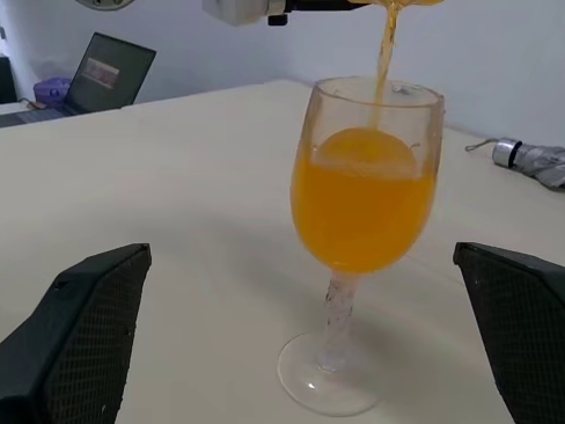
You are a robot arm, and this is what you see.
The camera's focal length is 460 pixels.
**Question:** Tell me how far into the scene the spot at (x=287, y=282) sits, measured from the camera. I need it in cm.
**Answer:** about 36.4 centimeters

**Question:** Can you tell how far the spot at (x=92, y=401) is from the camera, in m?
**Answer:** about 0.068 meters

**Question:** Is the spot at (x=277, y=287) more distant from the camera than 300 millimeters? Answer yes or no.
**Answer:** yes

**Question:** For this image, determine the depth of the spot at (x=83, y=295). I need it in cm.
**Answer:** about 7.1 centimeters

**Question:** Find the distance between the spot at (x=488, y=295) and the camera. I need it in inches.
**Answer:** about 3.7 inches

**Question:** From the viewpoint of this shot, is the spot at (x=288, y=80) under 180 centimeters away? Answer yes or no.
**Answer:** yes

